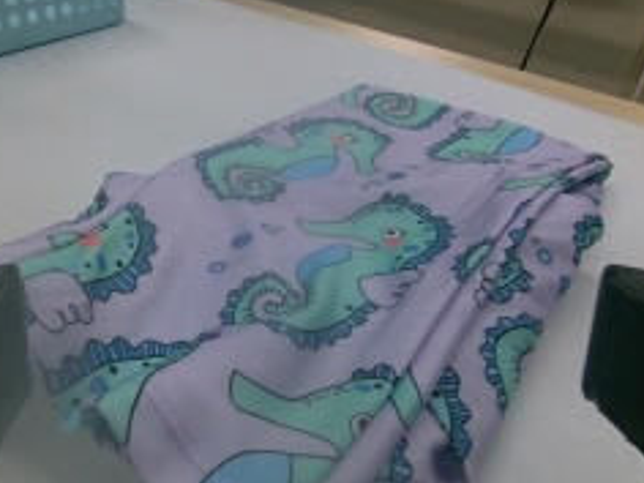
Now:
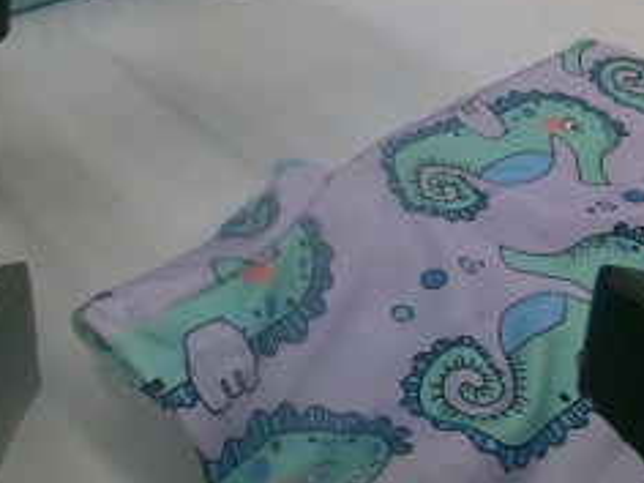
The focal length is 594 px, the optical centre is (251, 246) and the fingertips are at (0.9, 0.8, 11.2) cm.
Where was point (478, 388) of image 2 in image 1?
[278, 304]
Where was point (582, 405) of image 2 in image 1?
[362, 309]
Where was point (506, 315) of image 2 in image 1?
[303, 260]
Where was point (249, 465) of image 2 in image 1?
[89, 381]
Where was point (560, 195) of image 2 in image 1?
[343, 181]
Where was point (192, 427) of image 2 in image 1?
[32, 341]
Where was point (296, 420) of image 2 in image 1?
[130, 351]
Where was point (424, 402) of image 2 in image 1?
[237, 323]
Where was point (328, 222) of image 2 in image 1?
[151, 207]
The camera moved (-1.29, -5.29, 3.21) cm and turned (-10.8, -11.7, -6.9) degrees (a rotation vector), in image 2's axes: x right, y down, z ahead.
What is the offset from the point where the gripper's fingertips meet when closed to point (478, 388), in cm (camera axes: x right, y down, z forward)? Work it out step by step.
Same point in image 1: (278, 304)
Lens distortion: small
Corrected for the turn = (278, 304) rotated by (10.8, 11.7, 6.9) degrees = (402, 202)
Disparity in y = 202 - 388 = -186 px
Pixels from centre = 202 - 246 = -44 px
Depth = (focal length * move down - pixels from centre * move ahead) / disparity = (594 * (-5.29) - (-44) * 3.21) / (-186) = (-3142.26 - (-141.24)) / (-186) = -3001.02 / (-186) = 16.1 cm
Right of the camera = (x - centre x) * depth / focal length = (478 - 251) * 16.1 / 594 = 6.2 cm
Down from the camera = (y - centre y) * depth / focal length = (388 - 246) * 16.1 / 594 = 3.8 cm
Offset = (right, down, depth) - fingertips = (6.2, 3.8, 16.1) - (0.9, 0.8, 11.2) = (5.3, 3.0, 4.9) cm
Between the fingers? no
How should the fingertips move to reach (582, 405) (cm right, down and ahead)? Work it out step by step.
Same point in image 1: (362, 309)
Lens distortion: small
Corrected for the turn = (362, 309) rotated by (10.8, 11.7, 6.9) degrees = (491, 218)
Disparity in y = 218 - 405 = -187 px
Pixels from centre = 218 - 246 = -28 px
Depth = (focal length * move down - pixels from centre * move ahead) / disparity = (594 * (-5.29) - (-28) * 3.21) / (-187) = (-3142.26 - (-89.88)) / (-187) = -3052.38 / (-187) = 16.3 cm
Right of the camera = (x - centre x) * depth / focal length = (582 - 251) * 16.3 / 594 = 9.1 cm
Down from the camera = (y - centre y) * depth / focal length = (405 - 246) * 16.3 / 594 = 4.4 cm
Offset = (right, down, depth) - fingertips = (9.1, 4.4, 16.3) - (0.9, 0.8, 11.2) = (8.2, 3.6, 5.1) cm
Between the fingers? no
